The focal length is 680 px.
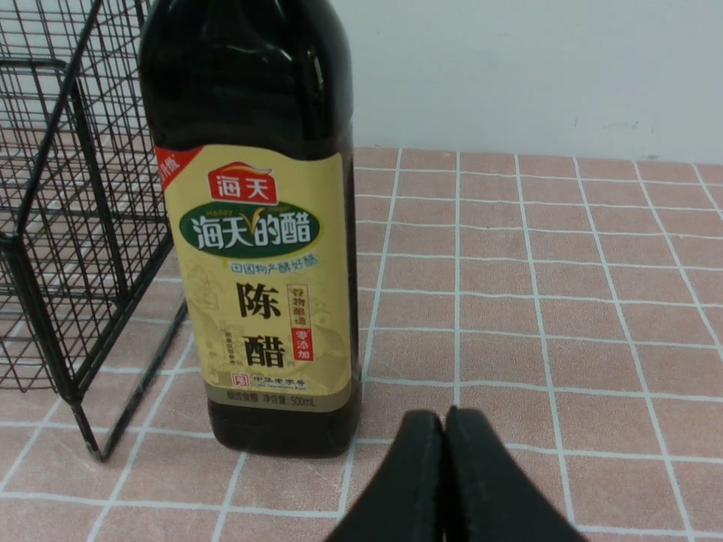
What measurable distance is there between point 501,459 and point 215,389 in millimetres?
222

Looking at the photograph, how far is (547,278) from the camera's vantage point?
43.7 cm

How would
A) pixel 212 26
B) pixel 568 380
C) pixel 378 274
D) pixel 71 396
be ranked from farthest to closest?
pixel 378 274, pixel 568 380, pixel 71 396, pixel 212 26

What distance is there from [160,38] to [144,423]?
20.4cm

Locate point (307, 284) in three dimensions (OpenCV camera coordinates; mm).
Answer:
(-20, 5, 255)

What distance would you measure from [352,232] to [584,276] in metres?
0.229

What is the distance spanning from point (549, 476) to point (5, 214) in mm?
429

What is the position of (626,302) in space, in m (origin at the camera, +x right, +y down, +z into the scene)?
(0.166, 0.019, 0.415)

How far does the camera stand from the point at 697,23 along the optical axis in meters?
0.500

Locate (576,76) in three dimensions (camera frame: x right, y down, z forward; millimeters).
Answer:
(172, -156, 538)

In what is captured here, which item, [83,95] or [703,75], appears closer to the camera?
[83,95]

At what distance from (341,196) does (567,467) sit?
0.174 metres

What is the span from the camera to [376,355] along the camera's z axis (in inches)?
15.07

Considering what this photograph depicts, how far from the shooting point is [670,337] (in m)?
0.387

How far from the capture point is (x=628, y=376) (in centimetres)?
36.2

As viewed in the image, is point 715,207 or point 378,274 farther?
point 715,207

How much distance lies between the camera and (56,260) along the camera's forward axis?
442 mm

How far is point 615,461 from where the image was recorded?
12.45 inches

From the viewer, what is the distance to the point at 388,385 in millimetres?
362

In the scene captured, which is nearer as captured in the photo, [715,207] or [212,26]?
[212,26]

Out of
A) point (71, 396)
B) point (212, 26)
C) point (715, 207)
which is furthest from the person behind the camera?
point (715, 207)

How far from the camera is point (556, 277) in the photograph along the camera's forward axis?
438 millimetres

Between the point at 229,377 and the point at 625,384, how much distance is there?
0.683ft
